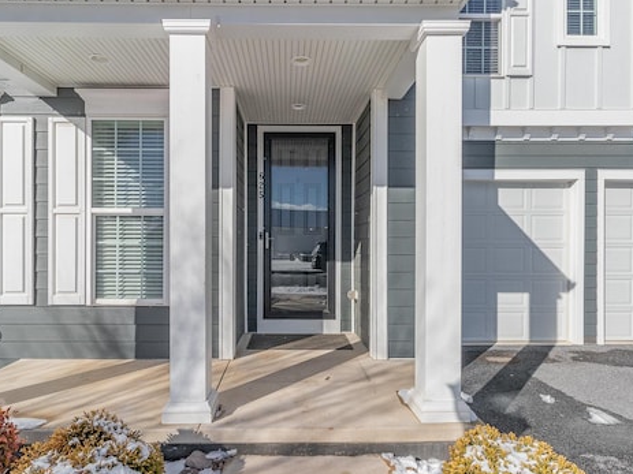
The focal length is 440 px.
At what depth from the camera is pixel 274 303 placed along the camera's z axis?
550 centimetres

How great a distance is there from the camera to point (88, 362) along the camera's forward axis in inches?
162

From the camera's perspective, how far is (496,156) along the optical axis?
16.4ft

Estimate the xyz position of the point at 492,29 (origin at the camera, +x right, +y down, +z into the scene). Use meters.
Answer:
(1.90, -2.24, 4.91)

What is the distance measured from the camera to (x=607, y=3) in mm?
4913

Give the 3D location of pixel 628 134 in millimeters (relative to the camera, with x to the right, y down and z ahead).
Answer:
(3431, -1124, 4981)

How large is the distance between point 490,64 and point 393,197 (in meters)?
1.91

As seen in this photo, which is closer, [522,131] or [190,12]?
[190,12]

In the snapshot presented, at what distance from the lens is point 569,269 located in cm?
504

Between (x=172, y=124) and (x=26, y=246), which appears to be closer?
(x=172, y=124)

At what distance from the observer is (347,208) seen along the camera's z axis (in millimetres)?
5565

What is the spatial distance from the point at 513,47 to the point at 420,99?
106 inches

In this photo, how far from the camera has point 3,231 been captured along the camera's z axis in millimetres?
4222

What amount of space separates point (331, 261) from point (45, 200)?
10.4ft

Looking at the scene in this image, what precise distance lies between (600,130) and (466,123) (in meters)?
1.51

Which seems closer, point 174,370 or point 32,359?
point 174,370

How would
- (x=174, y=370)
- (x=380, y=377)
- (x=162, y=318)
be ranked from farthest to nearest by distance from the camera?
(x=162, y=318) → (x=380, y=377) → (x=174, y=370)

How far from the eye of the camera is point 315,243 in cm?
560

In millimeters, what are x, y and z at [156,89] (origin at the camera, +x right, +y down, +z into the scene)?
(-1552, -1425, 4342)

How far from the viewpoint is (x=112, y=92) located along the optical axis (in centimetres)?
428

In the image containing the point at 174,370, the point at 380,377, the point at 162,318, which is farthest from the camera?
the point at 162,318

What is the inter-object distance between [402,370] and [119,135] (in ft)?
11.4

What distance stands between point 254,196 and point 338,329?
1953 millimetres
